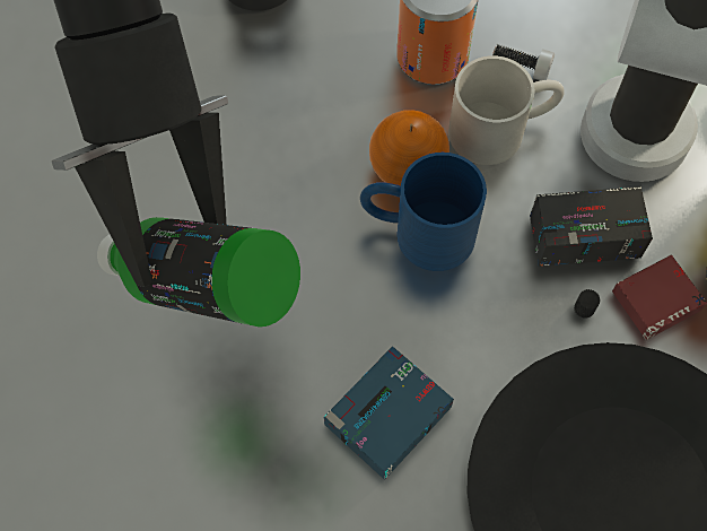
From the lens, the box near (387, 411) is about 34.8 inches away.
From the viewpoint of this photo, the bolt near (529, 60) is 41.0 inches away.
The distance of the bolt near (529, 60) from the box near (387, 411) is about 15.5 inches.
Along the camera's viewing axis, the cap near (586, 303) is 36.6 inches out.
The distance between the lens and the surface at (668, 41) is 33.0 inches.
